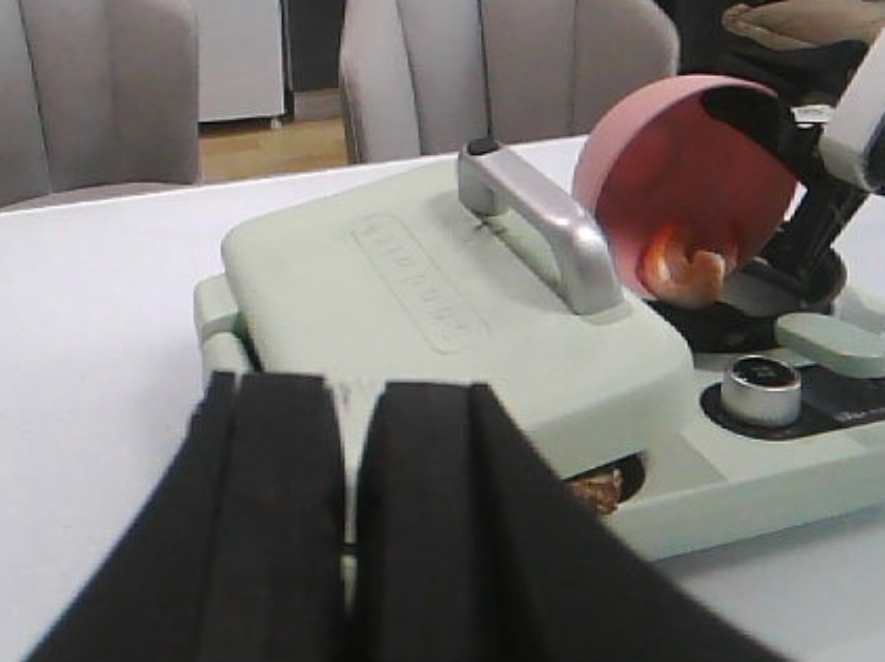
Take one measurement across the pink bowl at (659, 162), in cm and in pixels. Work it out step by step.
Physical size: about 9.4 cm
Opposite edges: (651, 83), (710, 249)
Apparent size = sqrt((710 - 651)^2 + (249 - 83)^2) = 176 px
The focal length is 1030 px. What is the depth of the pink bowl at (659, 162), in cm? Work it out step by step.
Depth = focal length * physical size / apparent size = 1030 * 9.4 / 176 = 55.0 cm
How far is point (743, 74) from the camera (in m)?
0.526
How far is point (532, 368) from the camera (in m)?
0.417
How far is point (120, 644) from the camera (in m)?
0.068
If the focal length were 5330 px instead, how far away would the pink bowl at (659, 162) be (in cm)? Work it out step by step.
Depth = focal length * physical size / apparent size = 5330 * 9.4 / 176 = 284.7 cm
